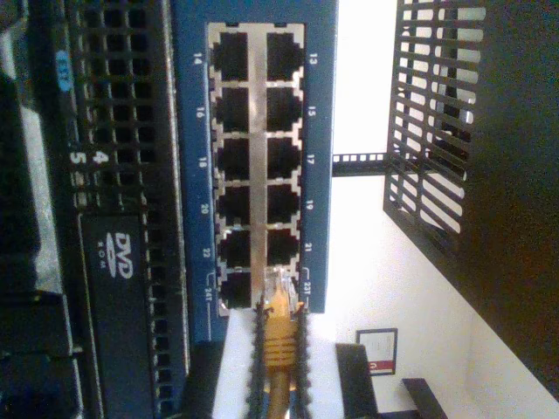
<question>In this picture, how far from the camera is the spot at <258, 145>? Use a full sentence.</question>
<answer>Looking through the camera, the spot at <258, 145> is about 15 cm away.</answer>
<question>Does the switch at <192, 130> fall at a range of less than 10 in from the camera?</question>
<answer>yes</answer>
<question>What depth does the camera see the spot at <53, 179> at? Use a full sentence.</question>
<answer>The depth of the spot at <53, 179> is 14 cm.</answer>
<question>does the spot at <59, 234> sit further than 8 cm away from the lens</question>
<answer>yes</answer>
